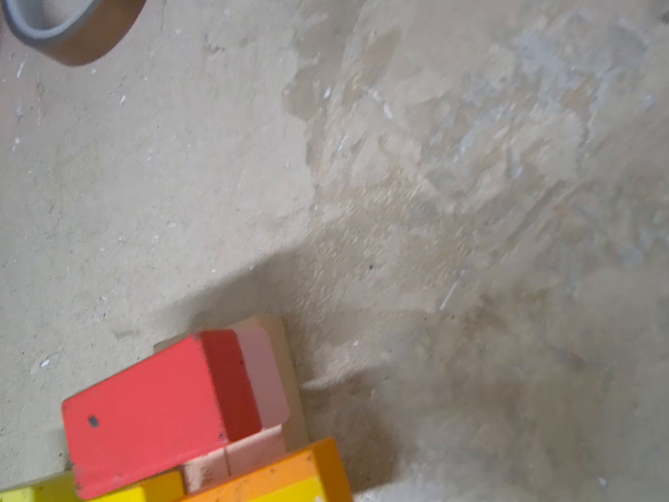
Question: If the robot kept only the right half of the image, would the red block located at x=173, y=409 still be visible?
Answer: no

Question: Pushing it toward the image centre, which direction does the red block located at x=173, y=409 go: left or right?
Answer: right

